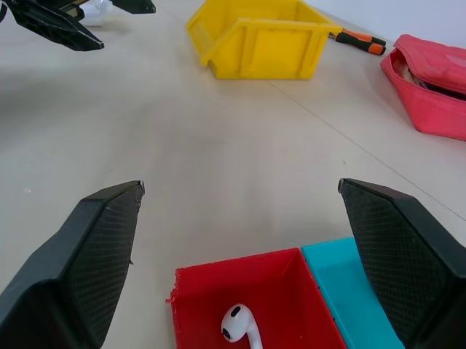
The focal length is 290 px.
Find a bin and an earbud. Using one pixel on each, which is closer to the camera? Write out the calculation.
Bin: at (248, 39), depth ≈ 35.9 cm
Earbud: at (238, 323), depth ≈ 16.1 cm
Depths: 16.1 < 35.9
Closer: earbud
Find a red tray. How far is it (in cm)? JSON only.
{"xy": [272, 283], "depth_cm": 19.1}
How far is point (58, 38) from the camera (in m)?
0.254
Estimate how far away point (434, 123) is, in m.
0.374
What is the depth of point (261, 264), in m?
0.175
